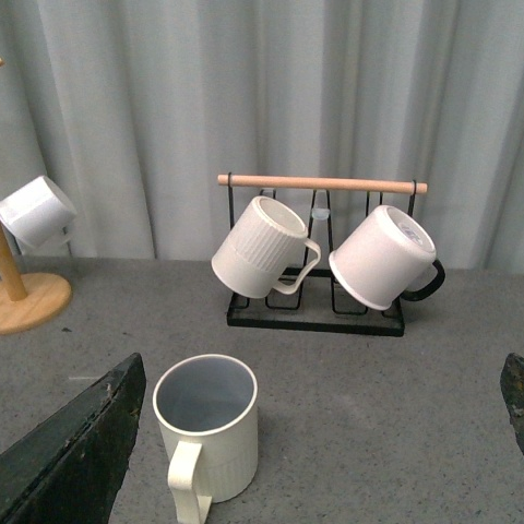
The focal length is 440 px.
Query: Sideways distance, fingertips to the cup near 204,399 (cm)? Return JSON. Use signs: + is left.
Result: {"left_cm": 7.7}
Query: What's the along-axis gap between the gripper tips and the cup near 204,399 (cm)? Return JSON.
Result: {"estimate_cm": 21.0}
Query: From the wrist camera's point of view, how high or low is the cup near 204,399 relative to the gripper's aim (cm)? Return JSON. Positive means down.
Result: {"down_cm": 23.6}
